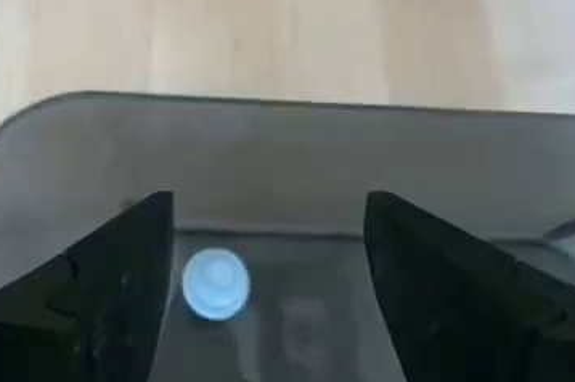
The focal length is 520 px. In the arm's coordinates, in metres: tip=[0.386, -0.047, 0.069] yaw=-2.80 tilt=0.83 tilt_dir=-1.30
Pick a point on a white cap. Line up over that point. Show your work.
White cap: pixel (214, 286)
Where the gripper would land: (244, 254)
Offset right in the picture ≈ -0.008 m
Offset up in the picture ≈ -0.009 m
Picture right, in the arm's axes = (cos(yaw), sin(yaw)) = (cos(-2.80), sin(-2.80)) = (-0.942, -0.335)
Picture up, in the arm's axes = (-sin(yaw), cos(yaw)) = (0.335, -0.942)
Move = offset right × picture right + offset up × picture up = -0.008 × (-0.942, -0.335) + (-0.009) × (0.335, -0.942) = (0.005, 0.011) m
Target = tip + move = (0.386, -0.047) + (0.005, 0.011) = (0.391, -0.036) m
Length of the move = √(0.005² + 0.011²) = 0.012 m
Lined up before moving (within 0.02 m)? 0.012 < 0.02, so yes
